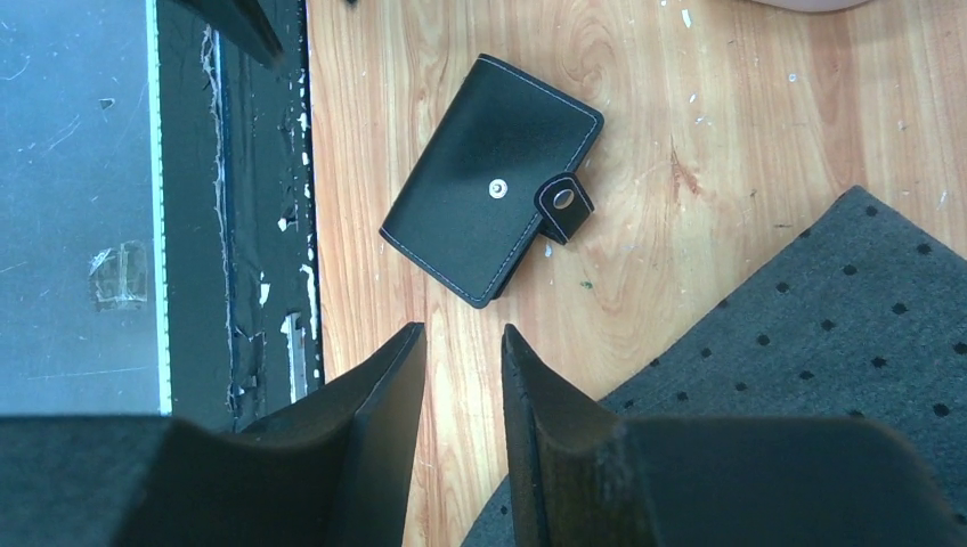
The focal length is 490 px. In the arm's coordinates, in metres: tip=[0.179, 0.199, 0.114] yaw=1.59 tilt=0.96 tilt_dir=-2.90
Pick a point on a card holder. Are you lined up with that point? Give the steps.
Card holder: at (492, 193)
Spot straight below the gripper: (529, 320)
Error right in the image ≈ -0.013 m
Error up in the image ≈ 0.060 m
Image right, in the arm's axes = (cos(yaw), sin(yaw)) = (cos(1.59), sin(1.59)) = (-0.019, 1.000)
Image up, in the arm's axes = (-sin(yaw), cos(yaw)) = (-1.000, -0.019)
Move = error right · image right + error up · image up = -0.013 · (-0.019, 1.000) + 0.060 · (-1.000, -0.019) = (-0.060, -0.014) m
Goal = tip + move = (0.179, 0.199) + (-0.060, -0.014) = (0.119, 0.185) m
Length of the move = √((-0.060)² + (-0.014)²) = 0.062 m
Lined up (within 0.02 m)? 0.062 ≥ 0.02, so no
